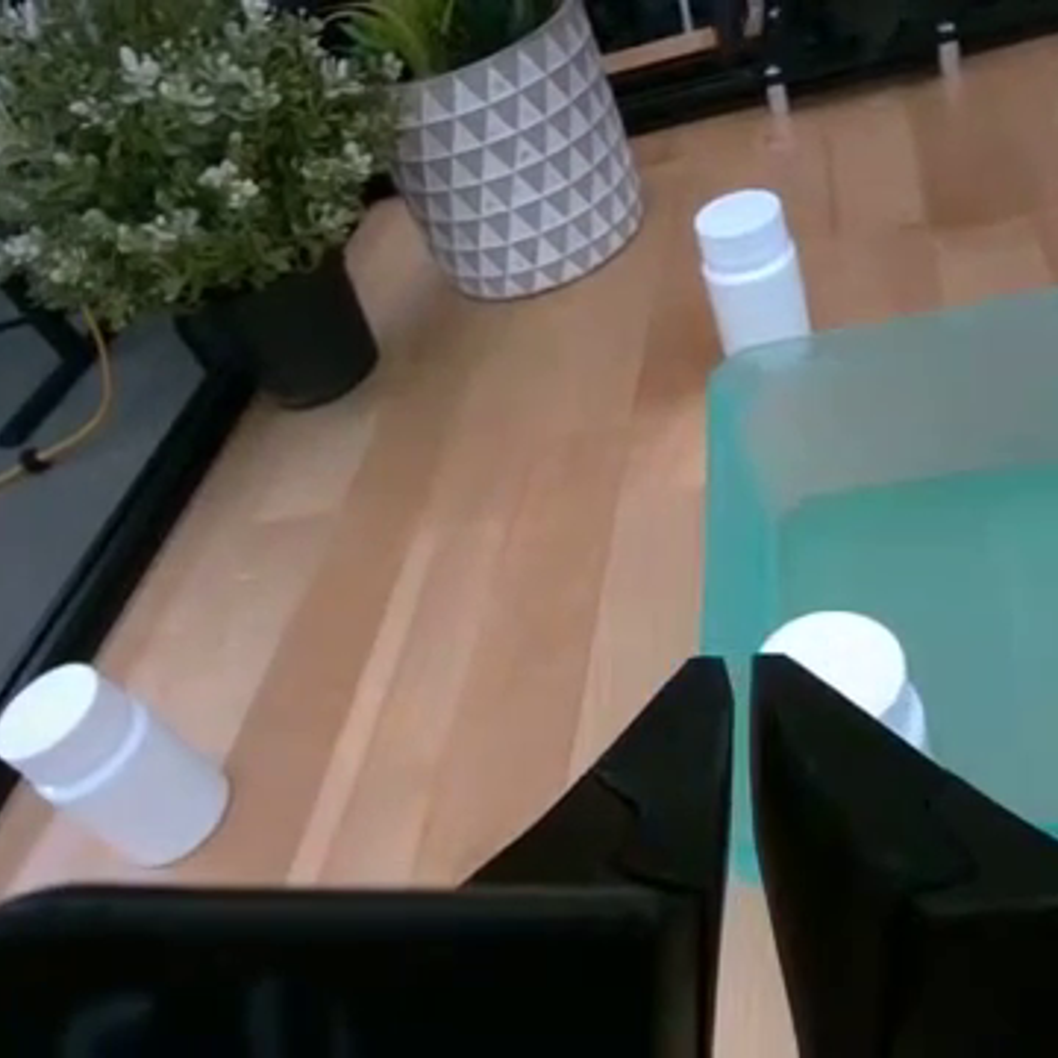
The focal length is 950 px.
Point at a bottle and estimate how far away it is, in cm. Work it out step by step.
Position in the image: (747, 251)
Opposite edges: (705, 280), (793, 258)
Apparent size = √((793 - 705)² + (280 - 258)²) = 91 px
Actual size ≈ 3.8 cm
Depth = focal length × actual size / apparent size = 950 × 3.8 / 91 = 39.7 cm
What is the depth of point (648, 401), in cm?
44.2
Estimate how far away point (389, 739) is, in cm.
34.0
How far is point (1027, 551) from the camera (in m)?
0.318
